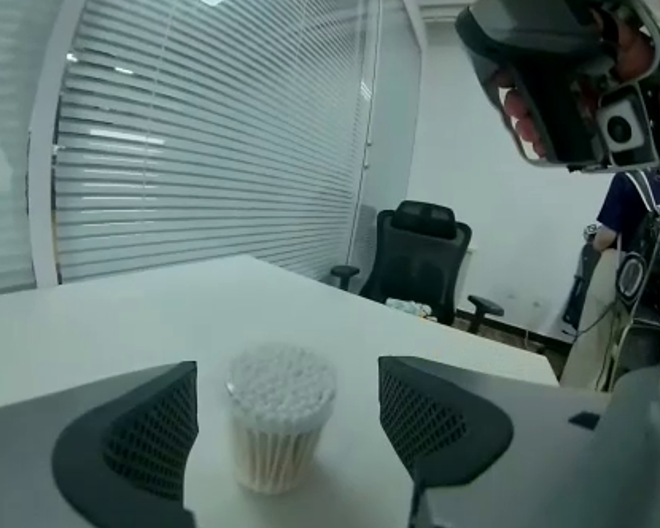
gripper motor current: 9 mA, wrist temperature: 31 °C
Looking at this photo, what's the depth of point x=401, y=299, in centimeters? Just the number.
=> 122
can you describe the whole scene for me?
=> a clear container packed with cotton swabs stands on a white table between two gripper jaws with dark, textured pads. behind the table there's a black office chair, a white wall and a big window or glass panel with horizontal blinds. at the upper right a hand is holding a dark device, and part of a person can be seen at the right edge.
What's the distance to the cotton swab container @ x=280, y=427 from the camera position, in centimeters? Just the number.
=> 9
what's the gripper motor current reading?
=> 9 mA
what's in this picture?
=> a gripper's two dark-tipped jaws are on either side of a tub of cotton swabs on a white table, with an office chair in the background.
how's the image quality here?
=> it's evenly lit but a bit soft and blurry, with a slight greenish tint.
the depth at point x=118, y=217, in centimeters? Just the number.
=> 30
